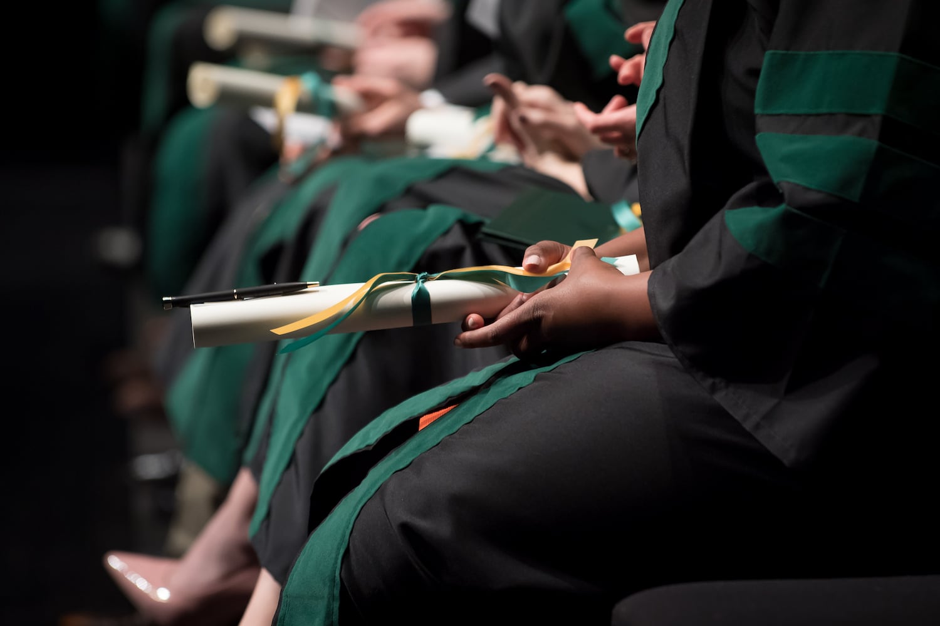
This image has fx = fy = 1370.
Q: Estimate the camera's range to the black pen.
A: 1.157 meters
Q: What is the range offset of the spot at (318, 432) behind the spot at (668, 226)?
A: 0.206 meters
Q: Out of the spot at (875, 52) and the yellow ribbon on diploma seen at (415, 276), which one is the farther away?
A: the yellow ribbon on diploma seen at (415, 276)
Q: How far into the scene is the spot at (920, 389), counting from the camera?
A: 1.047 meters
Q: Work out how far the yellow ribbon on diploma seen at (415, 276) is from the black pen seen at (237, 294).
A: 0.154 meters
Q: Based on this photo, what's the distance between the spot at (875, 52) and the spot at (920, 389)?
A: 0.258 meters
